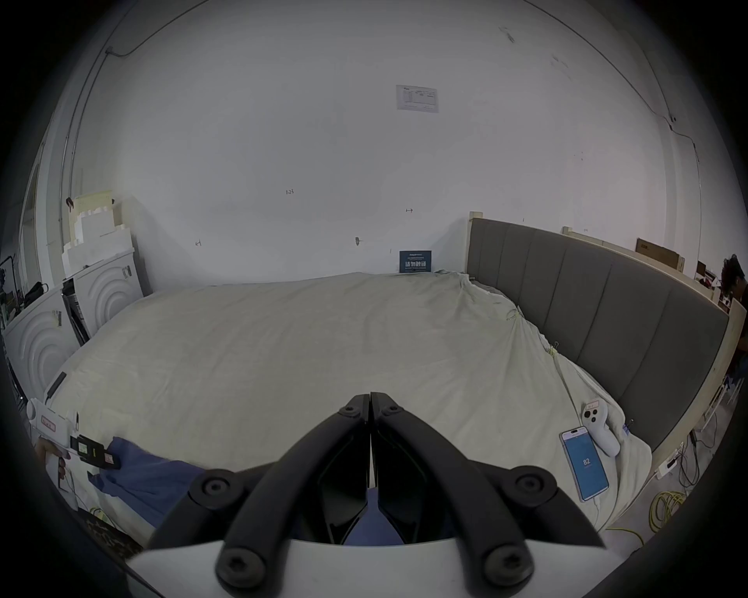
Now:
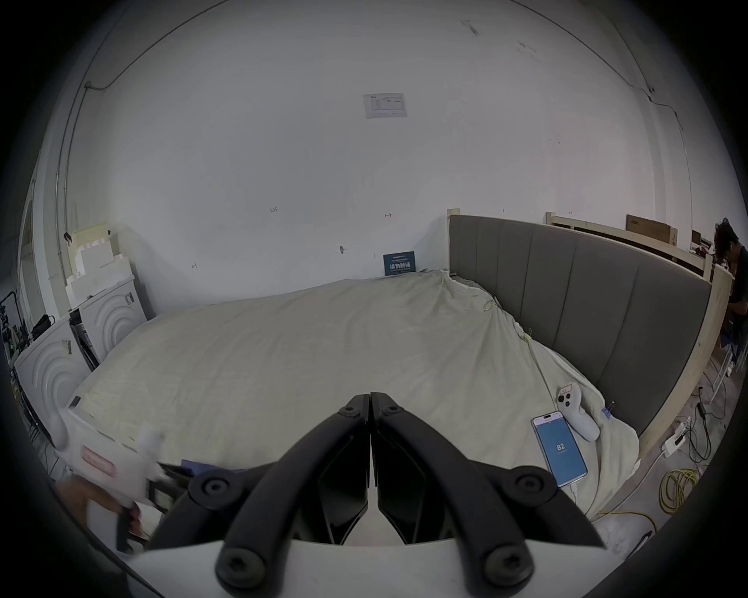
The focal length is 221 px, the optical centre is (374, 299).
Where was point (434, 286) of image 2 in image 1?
[454, 289]
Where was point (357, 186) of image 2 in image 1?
[380, 177]
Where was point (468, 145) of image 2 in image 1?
[496, 151]
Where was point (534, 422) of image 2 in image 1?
[562, 436]
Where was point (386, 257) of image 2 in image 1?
[402, 254]
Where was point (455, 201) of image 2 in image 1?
[477, 205]
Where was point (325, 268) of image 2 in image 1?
[337, 258]
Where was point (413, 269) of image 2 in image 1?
[428, 269]
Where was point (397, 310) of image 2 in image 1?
[417, 310]
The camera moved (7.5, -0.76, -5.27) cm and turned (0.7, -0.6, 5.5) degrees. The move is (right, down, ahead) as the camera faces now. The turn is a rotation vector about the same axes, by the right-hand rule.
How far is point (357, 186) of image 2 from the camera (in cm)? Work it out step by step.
Match in image 1: (380, 177)
Lens distortion: too large to triangulate
Depth by eye ≈ 107.3 cm
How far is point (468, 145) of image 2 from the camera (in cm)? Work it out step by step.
Match in image 1: (496, 151)
Lens distortion: too large to triangulate
Depth by eye ≈ 101.3 cm
